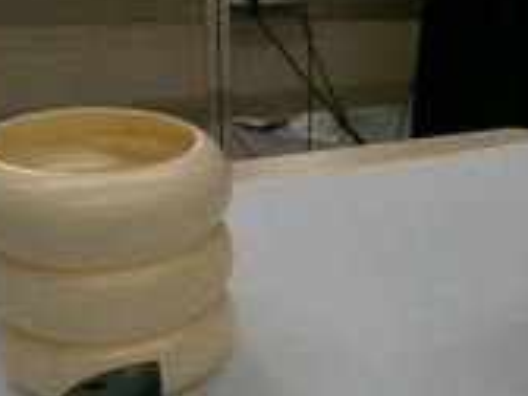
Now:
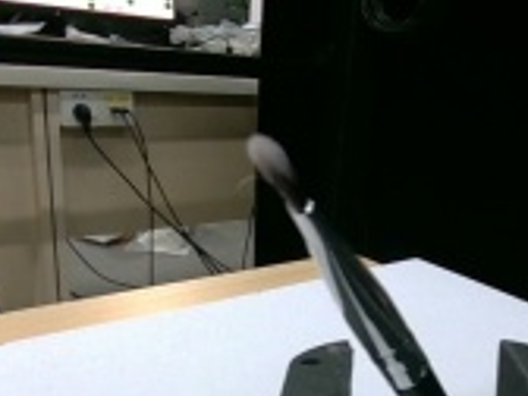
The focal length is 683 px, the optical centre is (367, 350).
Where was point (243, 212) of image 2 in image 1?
[399, 96]
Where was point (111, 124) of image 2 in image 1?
[277, 2]
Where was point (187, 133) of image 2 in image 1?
[348, 13]
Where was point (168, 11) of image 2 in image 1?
out of view
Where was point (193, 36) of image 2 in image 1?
out of view
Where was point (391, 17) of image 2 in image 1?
out of view
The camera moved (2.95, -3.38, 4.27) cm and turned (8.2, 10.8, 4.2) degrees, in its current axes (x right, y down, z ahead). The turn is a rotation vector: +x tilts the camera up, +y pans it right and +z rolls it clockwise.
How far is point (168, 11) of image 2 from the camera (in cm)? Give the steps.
Same point in image 1: out of view, so can't triangulate
Estimated depth ≈ 188.0 cm
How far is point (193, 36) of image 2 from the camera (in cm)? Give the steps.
Same point in image 1: out of view, so can't triangulate
Estimated depth ≈ 193.1 cm
